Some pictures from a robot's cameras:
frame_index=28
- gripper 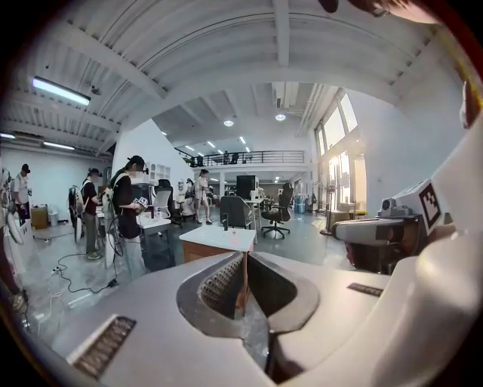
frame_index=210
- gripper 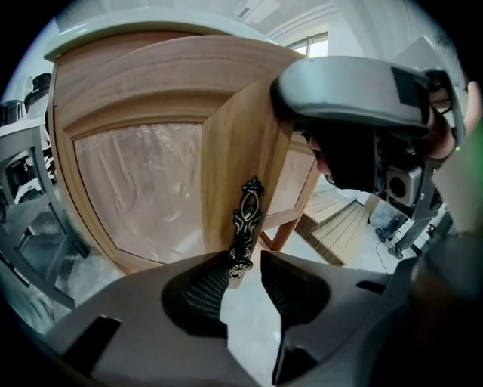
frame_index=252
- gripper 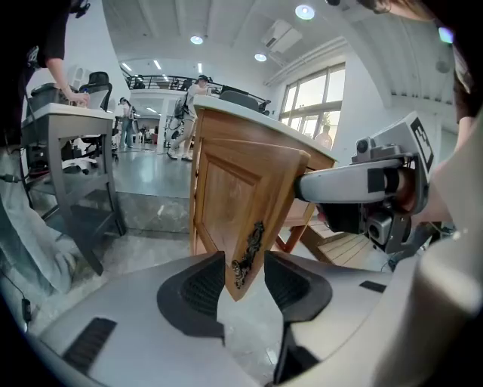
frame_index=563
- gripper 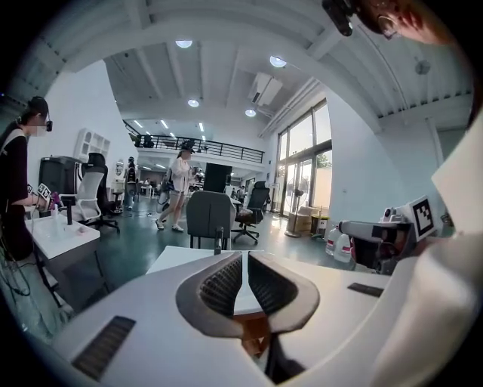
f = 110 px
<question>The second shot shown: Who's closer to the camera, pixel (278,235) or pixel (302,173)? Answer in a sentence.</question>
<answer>Between pixel (278,235) and pixel (302,173), the lens is nearest to pixel (302,173).</answer>
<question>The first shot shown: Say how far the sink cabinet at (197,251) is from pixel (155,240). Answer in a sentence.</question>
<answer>The direct distance between the sink cabinet at (197,251) and pixel (155,240) works out to 1.25 m.</answer>
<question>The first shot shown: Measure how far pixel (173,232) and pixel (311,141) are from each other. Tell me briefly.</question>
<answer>Straight-line distance, pixel (173,232) to pixel (311,141): 6.99 m.</answer>
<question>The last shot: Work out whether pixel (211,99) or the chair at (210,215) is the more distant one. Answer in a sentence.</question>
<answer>When pixel (211,99) and the chair at (210,215) are compared by camera distance, the farther is pixel (211,99).</answer>
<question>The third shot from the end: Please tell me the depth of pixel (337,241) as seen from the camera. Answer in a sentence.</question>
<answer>The depth of pixel (337,241) is 0.71 m.</answer>
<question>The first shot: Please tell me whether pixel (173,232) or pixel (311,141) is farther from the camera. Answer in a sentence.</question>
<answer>Between pixel (173,232) and pixel (311,141), the greater distance from the camera belongs to pixel (311,141).</answer>
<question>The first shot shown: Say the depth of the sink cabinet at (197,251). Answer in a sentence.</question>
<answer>The distance between the camera and the sink cabinet at (197,251) comes out to 0.89 m.</answer>
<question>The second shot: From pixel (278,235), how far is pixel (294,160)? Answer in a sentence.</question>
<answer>Pixel (278,235) and pixel (294,160) are 0.37 m apart.</answer>
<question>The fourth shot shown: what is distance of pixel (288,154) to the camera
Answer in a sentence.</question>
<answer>The photo places pixel (288,154) at a depth of 4.94 m.</answer>
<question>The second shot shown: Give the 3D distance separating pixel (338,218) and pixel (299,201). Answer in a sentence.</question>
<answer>From pixel (338,218) to pixel (299,201) it is 1.09 m.</answer>
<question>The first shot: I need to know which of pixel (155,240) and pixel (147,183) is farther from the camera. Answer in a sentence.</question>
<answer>Of pixel (155,240) and pixel (147,183), the camera is farther from pixel (147,183).</answer>
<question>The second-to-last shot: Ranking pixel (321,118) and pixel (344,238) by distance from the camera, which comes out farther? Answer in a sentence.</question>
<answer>Given pixel (321,118) and pixel (344,238), the farther one from the lens is pixel (321,118).</answer>
